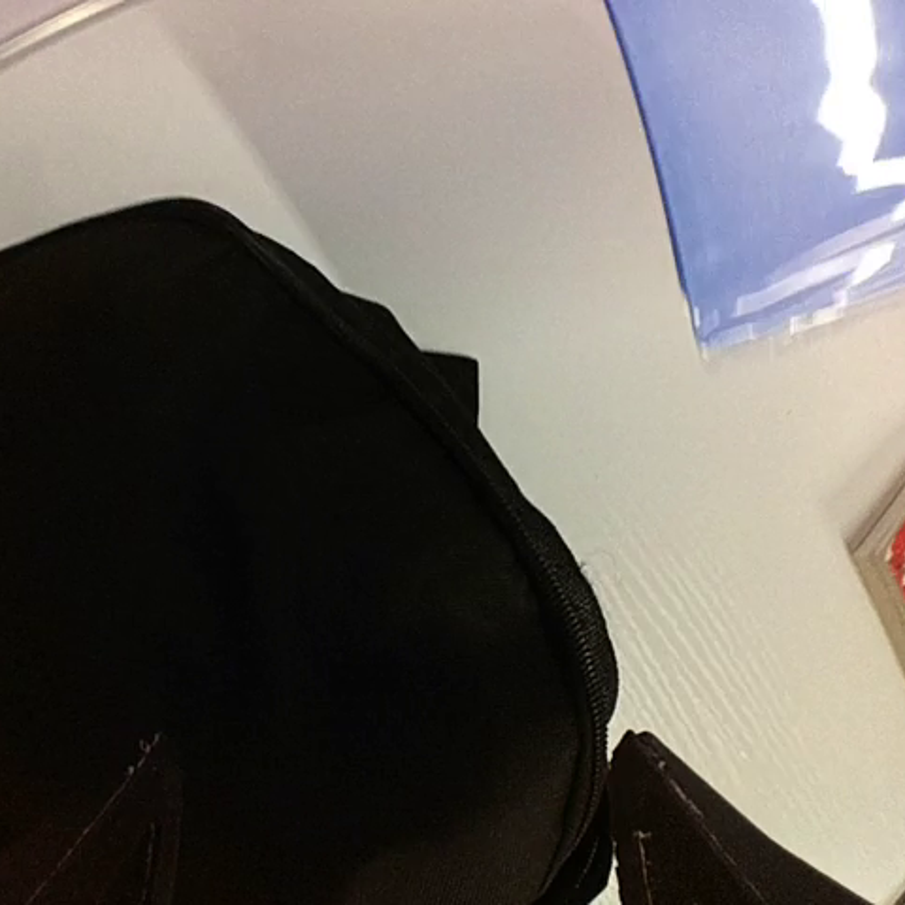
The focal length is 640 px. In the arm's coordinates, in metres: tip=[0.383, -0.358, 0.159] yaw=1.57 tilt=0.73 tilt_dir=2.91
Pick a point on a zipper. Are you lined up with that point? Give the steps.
Zipper: at (555, 589)
Where the gripper would land if lowered straight down: (370, 722)
Error right in the picture ≈ 0.041 m
Error up in the picture ≈ 0.029 m
Picture right, in the arm's axes = (cos(yaw), sin(yaw)) = (cos(1.57), sin(1.57)) = (0.001, 1.000)
Picture up, in the arm's axes = (-sin(yaw), cos(yaw)) = (-1.000, 0.001)
Move = error right · picture right + error up · picture up = 0.041 · (0.001, 1.000) + 0.029 · (-1.000, 0.001) = (-0.029, 0.041) m
Target = tip + move = (0.383, -0.358) + (-0.029, 0.041) = (0.354, -0.317) m
Distance to move = √((-0.029)² + 0.041²) = 0.050 m
Lined up (within 0.02 m)? 0.050 ≥ 0.02, so no
